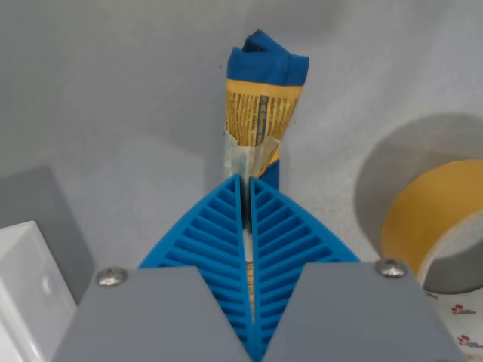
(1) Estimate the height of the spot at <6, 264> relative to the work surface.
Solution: 3.5cm
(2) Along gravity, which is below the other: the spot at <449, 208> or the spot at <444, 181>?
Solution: the spot at <444, 181>
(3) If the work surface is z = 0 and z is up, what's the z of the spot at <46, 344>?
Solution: 3.7cm
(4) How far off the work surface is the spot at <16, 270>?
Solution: 3.0cm
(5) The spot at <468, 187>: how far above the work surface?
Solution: 2.9cm
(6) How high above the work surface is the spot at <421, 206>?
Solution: 2.1cm
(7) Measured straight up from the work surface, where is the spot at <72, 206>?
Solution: 0.0cm
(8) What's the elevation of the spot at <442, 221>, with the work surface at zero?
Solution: 4.2cm
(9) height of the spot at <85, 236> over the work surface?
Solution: 0.0cm
